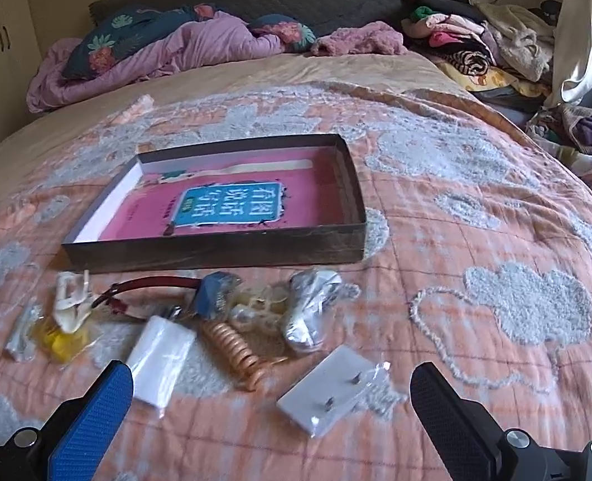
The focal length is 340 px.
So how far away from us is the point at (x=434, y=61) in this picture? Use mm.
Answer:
That's 1395 mm.
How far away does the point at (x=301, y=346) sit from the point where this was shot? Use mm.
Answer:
I'd say 228 mm.
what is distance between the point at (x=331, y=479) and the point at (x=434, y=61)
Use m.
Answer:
Somewhere around 1.716 m.
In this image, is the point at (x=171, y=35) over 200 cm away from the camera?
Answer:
No.
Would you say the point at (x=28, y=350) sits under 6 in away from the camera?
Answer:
No.
